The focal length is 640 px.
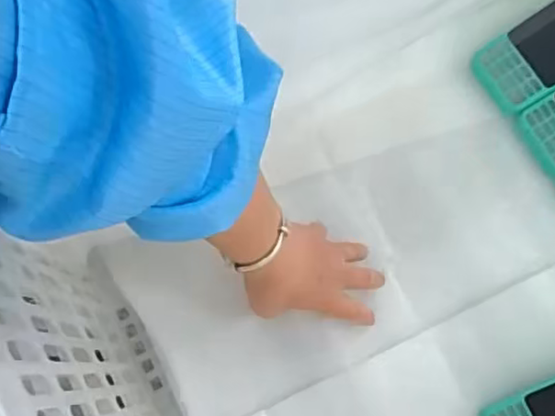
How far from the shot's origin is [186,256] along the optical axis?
0.59 meters

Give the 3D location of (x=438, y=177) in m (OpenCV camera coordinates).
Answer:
(0.156, -0.029, 0.620)

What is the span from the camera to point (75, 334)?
17.62 inches

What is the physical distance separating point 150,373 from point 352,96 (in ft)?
1.08

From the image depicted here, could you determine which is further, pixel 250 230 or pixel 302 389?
pixel 302 389

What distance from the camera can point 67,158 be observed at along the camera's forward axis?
0.27 m

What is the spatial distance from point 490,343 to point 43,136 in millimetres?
486

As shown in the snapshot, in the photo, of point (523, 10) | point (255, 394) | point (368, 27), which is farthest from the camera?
point (523, 10)

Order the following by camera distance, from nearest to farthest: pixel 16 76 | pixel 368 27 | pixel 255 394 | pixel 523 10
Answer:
pixel 16 76
pixel 368 27
pixel 255 394
pixel 523 10

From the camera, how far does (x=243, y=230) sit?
1.455 ft

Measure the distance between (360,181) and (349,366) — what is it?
0.18 metres

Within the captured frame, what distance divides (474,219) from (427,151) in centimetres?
7.8

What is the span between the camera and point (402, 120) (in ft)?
2.07

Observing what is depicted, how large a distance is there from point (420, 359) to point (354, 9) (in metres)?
0.33

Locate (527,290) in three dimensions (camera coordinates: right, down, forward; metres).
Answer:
(0.233, 0.077, 0.595)

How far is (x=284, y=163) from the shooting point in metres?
0.62

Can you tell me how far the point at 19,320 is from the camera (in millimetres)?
351

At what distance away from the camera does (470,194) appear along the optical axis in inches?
24.26

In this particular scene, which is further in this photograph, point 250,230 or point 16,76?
point 250,230

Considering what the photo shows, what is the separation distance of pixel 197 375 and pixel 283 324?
0.09 meters

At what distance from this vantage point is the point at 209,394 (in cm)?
56.3

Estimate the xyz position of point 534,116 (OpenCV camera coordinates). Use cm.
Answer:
(24.9, -8.9, 62.4)

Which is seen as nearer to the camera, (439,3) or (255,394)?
(439,3)
